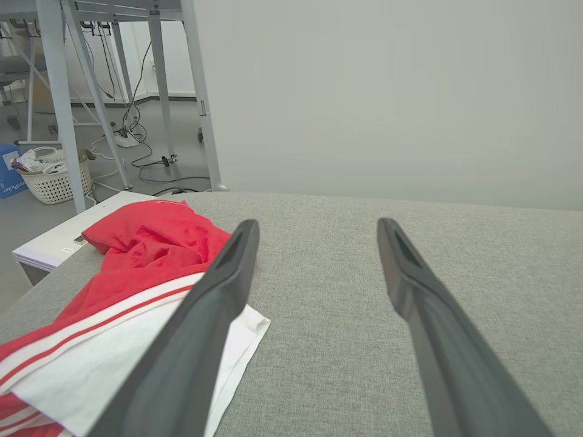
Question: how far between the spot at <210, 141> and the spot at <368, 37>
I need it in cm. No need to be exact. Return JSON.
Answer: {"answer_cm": 42}

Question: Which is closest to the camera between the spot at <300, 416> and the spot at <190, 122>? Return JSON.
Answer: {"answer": "spot at <300, 416>"}

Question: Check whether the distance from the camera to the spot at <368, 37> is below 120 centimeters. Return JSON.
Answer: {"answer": true}

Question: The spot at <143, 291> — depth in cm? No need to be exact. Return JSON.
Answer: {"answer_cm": 23}

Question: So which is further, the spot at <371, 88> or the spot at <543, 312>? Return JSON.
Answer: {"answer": "spot at <371, 88>"}

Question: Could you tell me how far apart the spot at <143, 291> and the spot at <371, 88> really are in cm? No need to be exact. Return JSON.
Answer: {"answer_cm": 55}

